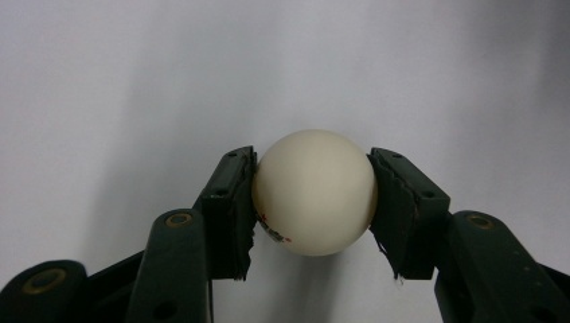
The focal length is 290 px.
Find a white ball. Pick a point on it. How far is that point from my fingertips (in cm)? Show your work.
Where the fingertips would meet: pixel (309, 181), depth: about 11.4 cm
White ball: pixel (313, 191), depth: about 6.8 cm
Forward = object depth - fingertip depth = 6.8 - 11.4 = -4.6 cm
Right of the fingertips: about -0.3 cm
Down from the fingertips: about 0.0 cm
Distance = sqrt(forward^2 + right^2 + down^2) = sqrt((-4.6)^2 + (-0.3)^2 + 0.0^2) = 4.6 cm
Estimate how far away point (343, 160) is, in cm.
7.2
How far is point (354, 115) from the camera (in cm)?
13.2
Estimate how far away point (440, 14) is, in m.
0.139
